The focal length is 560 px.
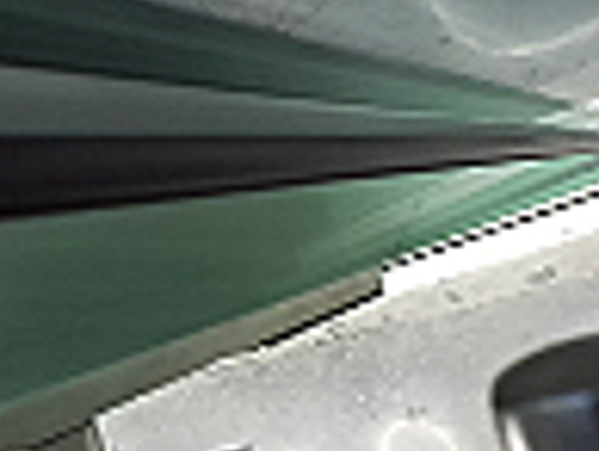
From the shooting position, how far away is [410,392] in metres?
1.30

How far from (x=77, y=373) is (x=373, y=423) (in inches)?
53.18

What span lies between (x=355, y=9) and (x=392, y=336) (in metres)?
1.21

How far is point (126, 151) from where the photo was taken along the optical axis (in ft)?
0.39

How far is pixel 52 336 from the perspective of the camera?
5.18 inches

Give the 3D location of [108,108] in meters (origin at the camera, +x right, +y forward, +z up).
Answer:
(-0.042, 0.129, 0.026)

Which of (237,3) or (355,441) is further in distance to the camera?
(355,441)

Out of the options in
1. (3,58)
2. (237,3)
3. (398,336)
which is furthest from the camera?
(398,336)

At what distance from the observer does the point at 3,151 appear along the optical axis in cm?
9.8

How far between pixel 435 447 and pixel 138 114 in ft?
4.32

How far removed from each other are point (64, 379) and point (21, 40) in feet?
0.24

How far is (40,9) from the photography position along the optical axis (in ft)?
0.38

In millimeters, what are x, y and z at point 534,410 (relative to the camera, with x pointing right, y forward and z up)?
(40, 92, -32)

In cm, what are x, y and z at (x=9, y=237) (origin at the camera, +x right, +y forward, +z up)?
(-5.4, 11.0, -0.2)

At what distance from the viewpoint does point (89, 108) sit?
12.5 centimetres

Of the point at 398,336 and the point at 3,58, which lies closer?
the point at 3,58

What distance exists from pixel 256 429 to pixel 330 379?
0.35 metres

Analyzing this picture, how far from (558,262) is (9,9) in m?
1.08

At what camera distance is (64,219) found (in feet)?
0.38

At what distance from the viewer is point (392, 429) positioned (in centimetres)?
135.1

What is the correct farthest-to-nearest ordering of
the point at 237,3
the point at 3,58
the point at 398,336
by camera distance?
the point at 398,336 → the point at 237,3 → the point at 3,58

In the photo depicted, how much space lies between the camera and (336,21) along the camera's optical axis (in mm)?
165
